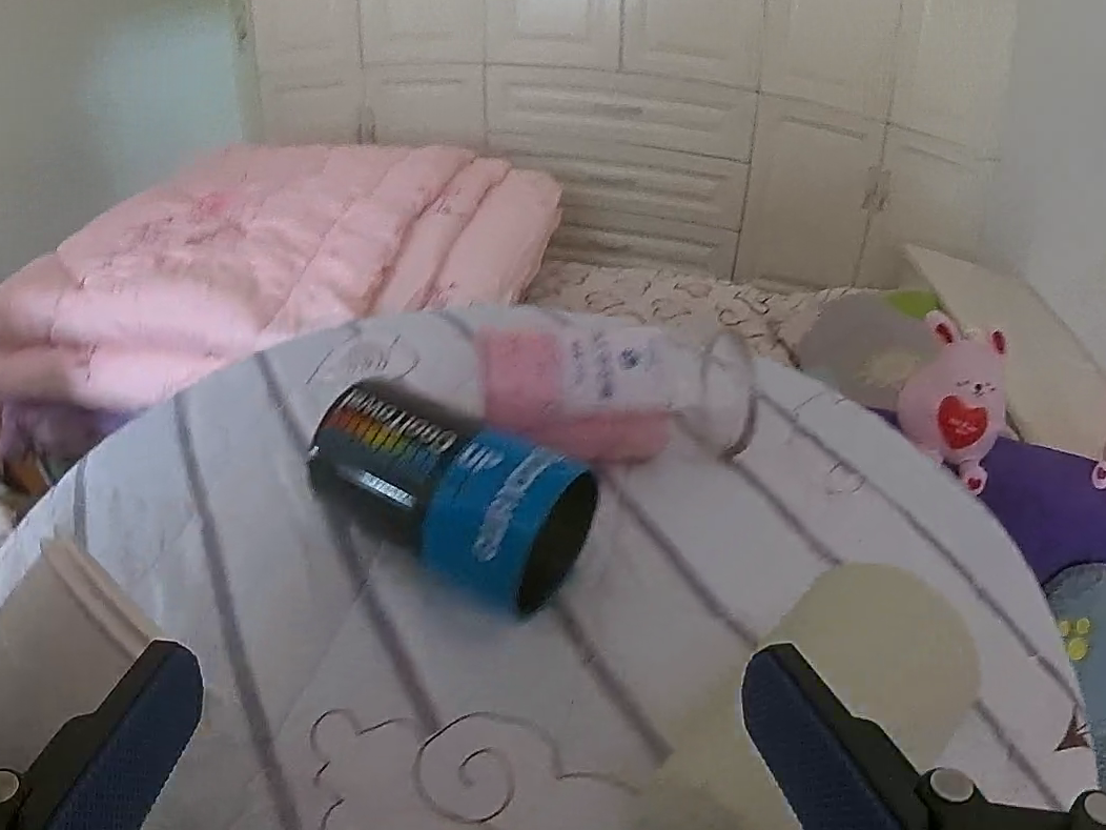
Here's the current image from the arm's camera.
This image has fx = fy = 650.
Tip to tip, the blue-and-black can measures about 119 millimeters.
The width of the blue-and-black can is 56 millimeters.
